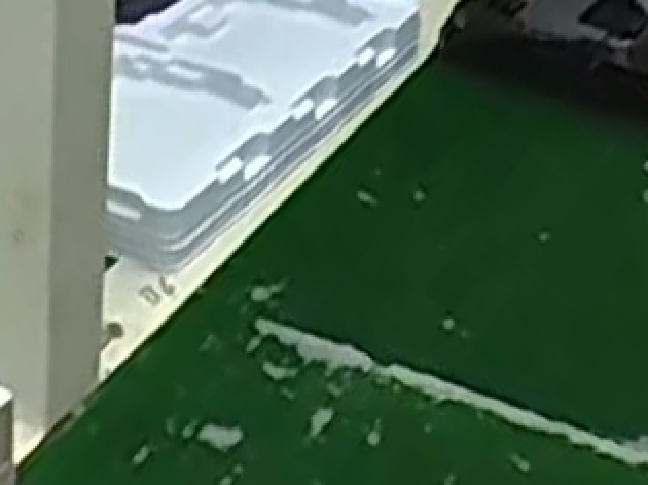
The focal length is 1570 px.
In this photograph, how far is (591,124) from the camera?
826 mm

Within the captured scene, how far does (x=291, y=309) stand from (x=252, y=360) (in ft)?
0.136

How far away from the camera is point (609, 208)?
2.609 feet

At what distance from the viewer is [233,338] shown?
64.4cm

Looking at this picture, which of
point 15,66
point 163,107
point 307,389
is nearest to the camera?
point 15,66

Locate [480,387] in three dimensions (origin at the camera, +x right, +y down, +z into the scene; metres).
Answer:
(0.063, 0.059, 0.636)

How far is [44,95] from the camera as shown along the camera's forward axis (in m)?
0.506

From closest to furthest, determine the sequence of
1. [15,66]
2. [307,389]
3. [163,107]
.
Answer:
[15,66]
[307,389]
[163,107]

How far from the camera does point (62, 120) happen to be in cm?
51.8

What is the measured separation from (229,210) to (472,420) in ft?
0.518

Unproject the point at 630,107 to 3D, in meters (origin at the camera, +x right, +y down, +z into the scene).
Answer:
(0.162, -0.071, 0.834)

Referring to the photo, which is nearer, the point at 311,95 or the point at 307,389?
the point at 307,389

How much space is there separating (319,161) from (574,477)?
0.760 ft

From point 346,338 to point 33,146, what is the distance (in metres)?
0.190

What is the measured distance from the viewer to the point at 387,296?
0.695 metres

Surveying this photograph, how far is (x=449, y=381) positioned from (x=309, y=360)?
5.7 cm

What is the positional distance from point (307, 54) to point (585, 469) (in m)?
0.304

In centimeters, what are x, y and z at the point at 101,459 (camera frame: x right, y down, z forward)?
(-8.2, 8.0, 57.1)

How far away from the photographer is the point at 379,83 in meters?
0.828

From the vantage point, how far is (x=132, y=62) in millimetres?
786

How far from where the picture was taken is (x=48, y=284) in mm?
543
